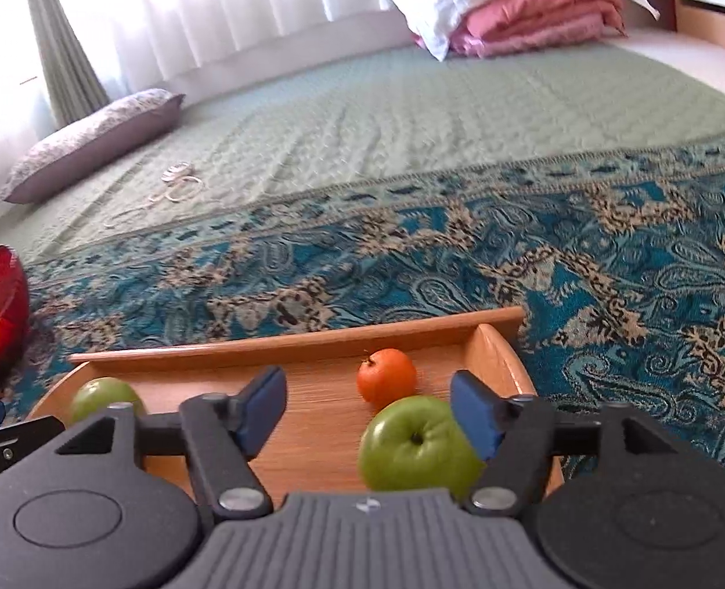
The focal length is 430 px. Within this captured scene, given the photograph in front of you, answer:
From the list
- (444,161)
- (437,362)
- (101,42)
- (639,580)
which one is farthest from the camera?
(101,42)

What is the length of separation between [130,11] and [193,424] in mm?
1761

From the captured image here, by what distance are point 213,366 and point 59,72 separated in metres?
1.597

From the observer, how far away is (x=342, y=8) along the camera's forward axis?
1.220 meters

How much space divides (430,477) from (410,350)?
0.382ft

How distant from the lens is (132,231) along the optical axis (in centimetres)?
55.8

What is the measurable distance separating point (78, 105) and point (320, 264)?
59.51 inches

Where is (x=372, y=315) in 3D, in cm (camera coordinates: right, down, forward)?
(0.8, 1.5, 32.3)

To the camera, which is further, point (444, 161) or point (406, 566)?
point (444, 161)

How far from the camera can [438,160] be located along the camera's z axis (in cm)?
51.3

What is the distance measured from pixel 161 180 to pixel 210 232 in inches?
14.57

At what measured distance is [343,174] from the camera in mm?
540

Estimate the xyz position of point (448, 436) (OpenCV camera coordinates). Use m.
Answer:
(0.035, 0.059, 0.171)

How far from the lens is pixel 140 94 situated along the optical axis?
3.639 feet

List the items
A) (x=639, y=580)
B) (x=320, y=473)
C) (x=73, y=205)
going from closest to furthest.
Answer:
(x=639, y=580), (x=320, y=473), (x=73, y=205)

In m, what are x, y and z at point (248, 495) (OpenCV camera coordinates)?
(-0.018, 0.031, 0.060)

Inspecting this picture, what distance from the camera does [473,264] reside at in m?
0.337

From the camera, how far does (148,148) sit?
3.519 ft

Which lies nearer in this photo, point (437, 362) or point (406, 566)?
point (406, 566)

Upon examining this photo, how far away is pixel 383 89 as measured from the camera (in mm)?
889

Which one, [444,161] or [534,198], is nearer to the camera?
[534,198]

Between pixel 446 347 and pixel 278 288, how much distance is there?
0.548ft

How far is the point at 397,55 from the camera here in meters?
1.194
